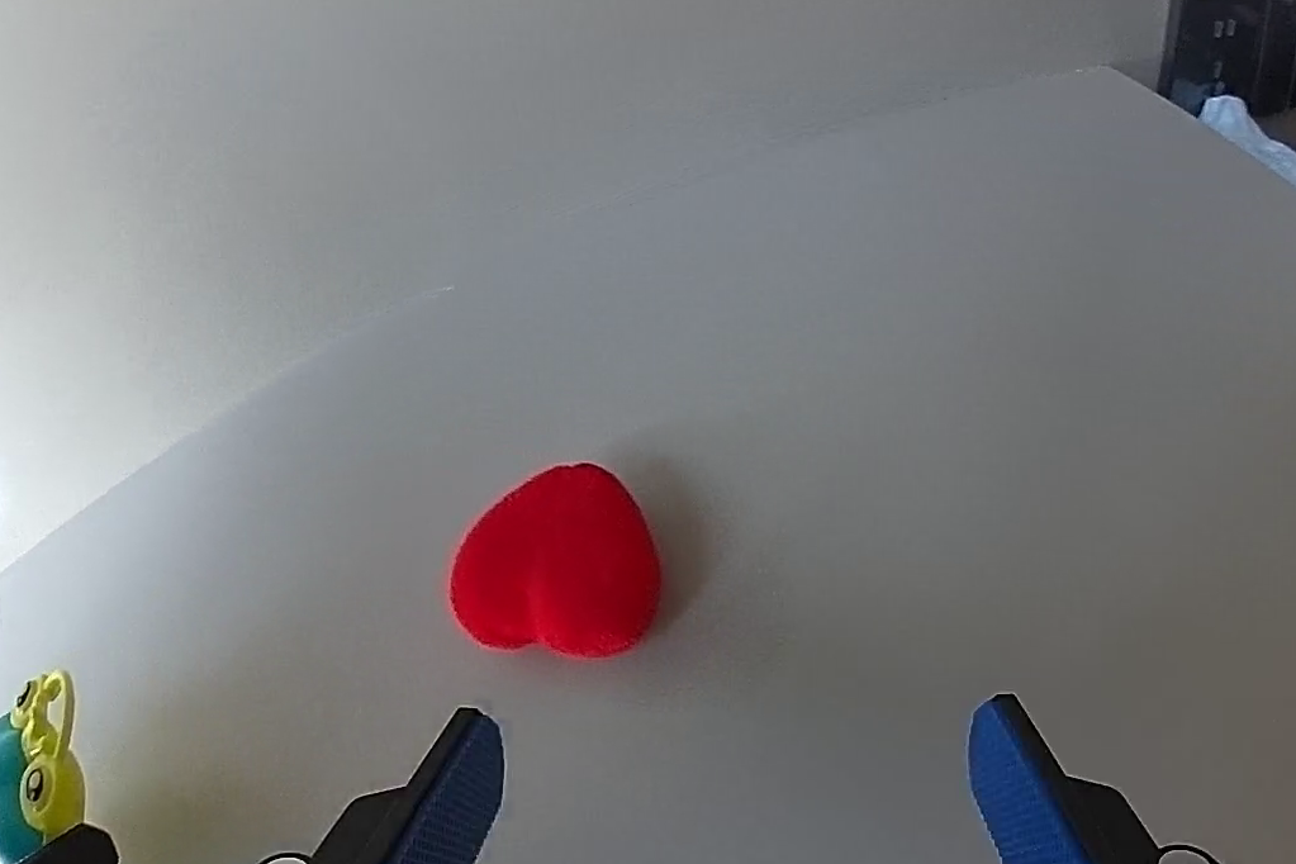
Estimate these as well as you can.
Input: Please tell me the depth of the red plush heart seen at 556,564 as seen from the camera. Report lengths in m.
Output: 0.160 m
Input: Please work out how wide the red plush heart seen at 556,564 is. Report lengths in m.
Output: 0.045 m
